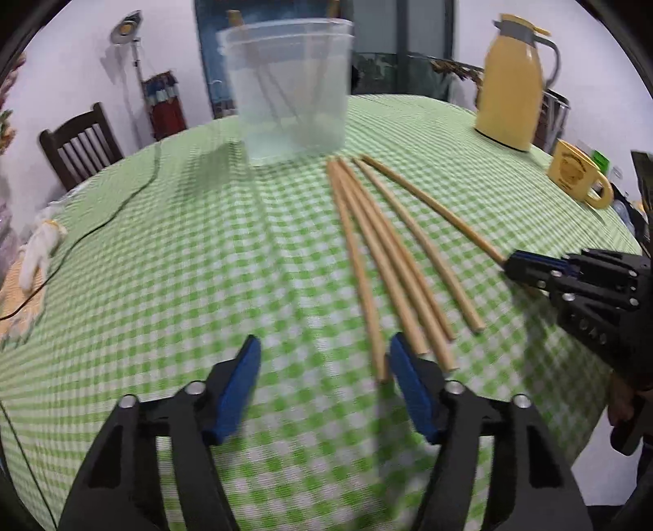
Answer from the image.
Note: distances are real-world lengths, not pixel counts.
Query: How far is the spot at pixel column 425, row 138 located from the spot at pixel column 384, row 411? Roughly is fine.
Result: ~15 in
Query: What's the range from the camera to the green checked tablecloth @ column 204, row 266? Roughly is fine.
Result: Maybe 7 in.
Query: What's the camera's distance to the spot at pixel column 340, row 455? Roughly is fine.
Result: Roughly 4 in from the viewpoint.
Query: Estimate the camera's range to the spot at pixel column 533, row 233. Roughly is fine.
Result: 7 in.
